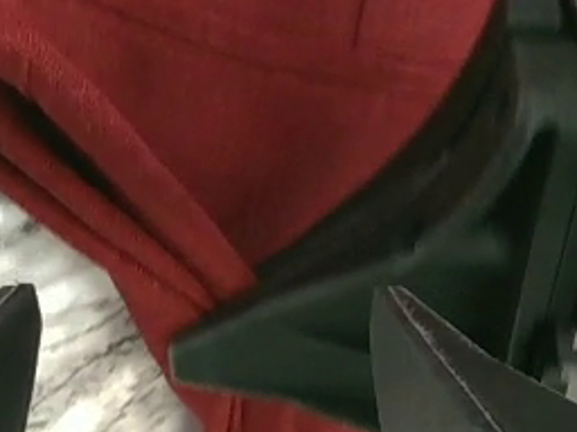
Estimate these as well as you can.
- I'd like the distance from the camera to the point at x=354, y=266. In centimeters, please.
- 18.2 cm.
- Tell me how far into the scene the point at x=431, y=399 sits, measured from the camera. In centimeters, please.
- 10.5 cm.
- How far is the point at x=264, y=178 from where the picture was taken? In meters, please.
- 0.246 m.
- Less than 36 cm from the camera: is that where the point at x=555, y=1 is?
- Yes.
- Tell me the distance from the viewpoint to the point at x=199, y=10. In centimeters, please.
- 21.7 cm.
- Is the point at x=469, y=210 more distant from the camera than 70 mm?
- Yes.
